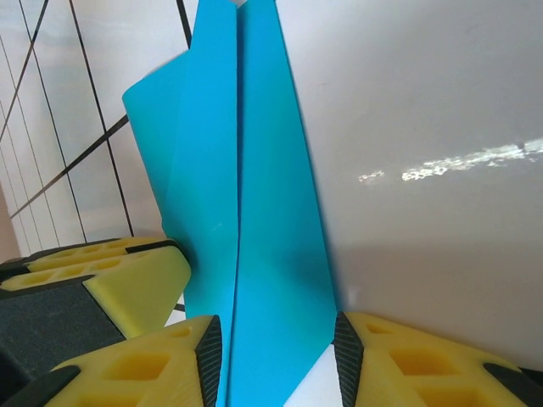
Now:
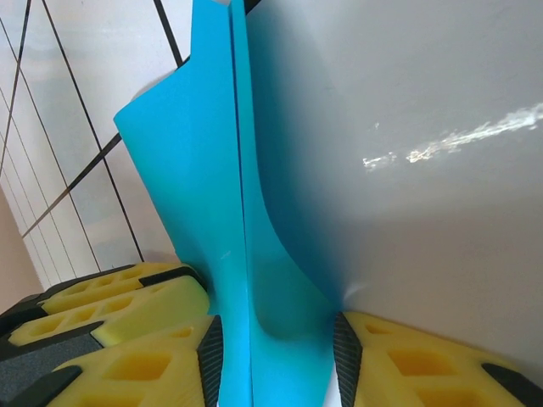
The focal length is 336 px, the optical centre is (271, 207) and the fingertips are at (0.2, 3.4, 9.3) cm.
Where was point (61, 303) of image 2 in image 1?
[47, 264]
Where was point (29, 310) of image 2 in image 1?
[14, 269]
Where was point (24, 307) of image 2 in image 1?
[8, 267]
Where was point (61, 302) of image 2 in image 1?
[47, 263]
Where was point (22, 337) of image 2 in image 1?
[13, 285]
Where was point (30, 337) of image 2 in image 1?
[21, 285]
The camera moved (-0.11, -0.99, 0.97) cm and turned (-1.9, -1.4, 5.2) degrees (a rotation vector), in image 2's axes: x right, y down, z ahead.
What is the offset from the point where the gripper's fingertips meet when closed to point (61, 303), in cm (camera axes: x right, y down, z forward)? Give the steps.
Match in image 1: (47, 264)
Lens distortion: small
With the camera's turn undone = (47, 264) rotated by (1.9, 1.4, -5.2) degrees = (65, 271)
Shift in y = 271 - 303 = -32 px
Pixels from centre = 271 - 207 = 64 px
Depth = (focal length × move down - pixels from centre × move ahead) / shift = (336 × (-0.99) - 64 × 0.97) / (-32) = (-332.64 - 62.08) / (-32) = -394.72 / (-32) = 12.3 cm
Right of the camera = (x - centre x) × depth / focal length = (61 - 271) × 12.3 / 336 = -7.7 cm
Down from the camera = (y - centre y) × depth / focal length = (303 - 207) × 12.3 / 336 = 3.5 cm
Offset = (right, down, depth) - fingertips = (-7.7, 3.5, 12.3) - (0.2, 3.4, 9.3) = (-7.9, 0.1, 3.0) cm
If I closed now, would that point be between the fingertips? no
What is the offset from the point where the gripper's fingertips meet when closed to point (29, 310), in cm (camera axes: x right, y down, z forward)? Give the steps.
Match in image 1: (14, 269)
Lens distortion: small
With the camera's turn undone = (14, 269) rotated by (1.9, 1.4, -5.2) degrees = (34, 279)
Shift in y = 279 - 310 = -31 px
Pixels from centre = 279 - 207 = 72 px
Depth = (focal length × move down - pixels from centre × move ahead) / shift = (336 × (-0.99) - 72 × 0.97) / (-31) = (-332.64 - 69.84) / (-31) = -402.48 / (-31) = 13.0 cm
Right of the camera ≈ -9.5 cm
Down from the camera ≈ 4.1 cm
Offset = (right, down, depth) - fingertips = (-9.5, 4.1, 13.0) - (0.2, 3.4, 9.3) = (-9.7, 0.7, 3.7) cm
If I closed now, would that point be between the fingertips? no
